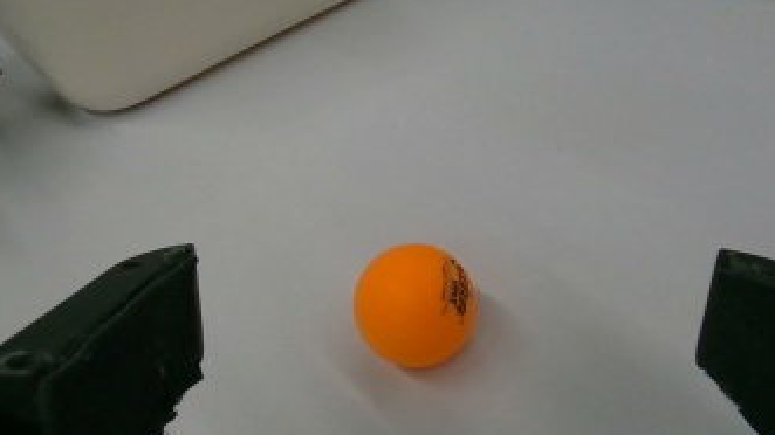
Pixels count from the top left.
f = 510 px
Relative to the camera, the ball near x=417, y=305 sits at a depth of 0.151 meters.
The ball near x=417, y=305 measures 0.038 meters across.
